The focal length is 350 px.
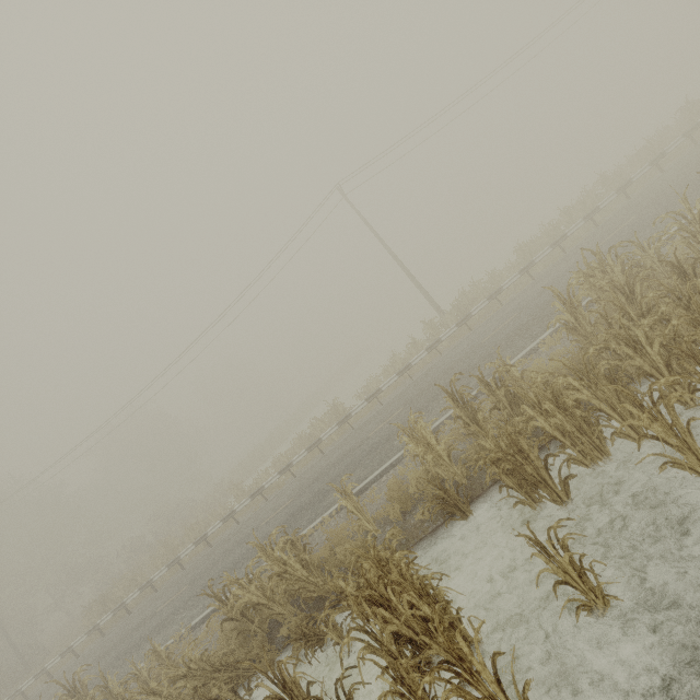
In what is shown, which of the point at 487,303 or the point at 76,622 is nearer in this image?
the point at 487,303

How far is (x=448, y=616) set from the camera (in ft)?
14.1

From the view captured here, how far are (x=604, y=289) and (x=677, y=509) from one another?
476 centimetres

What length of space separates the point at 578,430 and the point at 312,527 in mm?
8111

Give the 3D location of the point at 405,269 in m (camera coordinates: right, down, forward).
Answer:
(3.76, -5.47, 23.83)

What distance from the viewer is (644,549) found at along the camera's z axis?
4.16 m

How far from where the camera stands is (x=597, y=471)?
18.1 ft

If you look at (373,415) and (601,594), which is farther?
(373,415)

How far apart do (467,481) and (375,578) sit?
299 cm

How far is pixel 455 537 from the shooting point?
659 centimetres

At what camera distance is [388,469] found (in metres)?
10.3

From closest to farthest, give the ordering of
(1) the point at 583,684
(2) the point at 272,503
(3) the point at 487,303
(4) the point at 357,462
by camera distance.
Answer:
(1) the point at 583,684, (4) the point at 357,462, (2) the point at 272,503, (3) the point at 487,303

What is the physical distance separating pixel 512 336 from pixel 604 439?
21.9 ft

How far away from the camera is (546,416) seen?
588 cm

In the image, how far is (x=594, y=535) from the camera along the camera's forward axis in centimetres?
478

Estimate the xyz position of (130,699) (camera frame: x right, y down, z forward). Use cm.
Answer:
(-443, 705, 706)

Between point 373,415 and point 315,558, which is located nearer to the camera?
point 315,558

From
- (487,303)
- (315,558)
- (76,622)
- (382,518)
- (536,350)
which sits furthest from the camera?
(76,622)

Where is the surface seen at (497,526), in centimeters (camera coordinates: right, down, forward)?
(263, 316, 625)
